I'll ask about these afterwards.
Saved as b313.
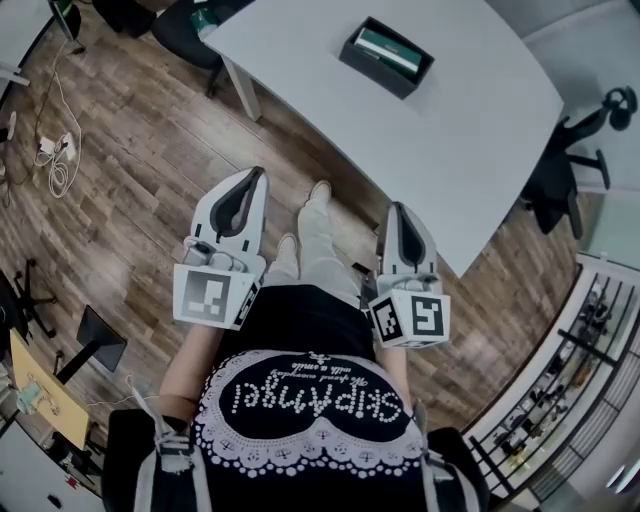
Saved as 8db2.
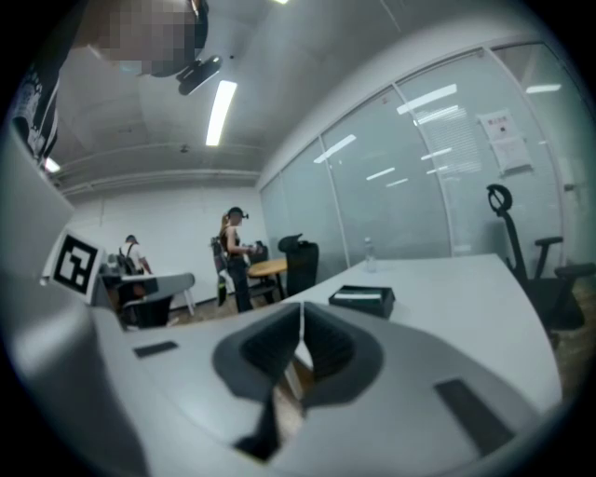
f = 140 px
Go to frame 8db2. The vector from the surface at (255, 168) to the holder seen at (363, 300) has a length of 380cm.
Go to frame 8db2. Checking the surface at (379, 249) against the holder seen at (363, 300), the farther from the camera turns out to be the surface at (379, 249).
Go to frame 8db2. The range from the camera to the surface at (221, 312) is 207cm.
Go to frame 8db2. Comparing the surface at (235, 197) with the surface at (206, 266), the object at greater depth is the surface at (235, 197).
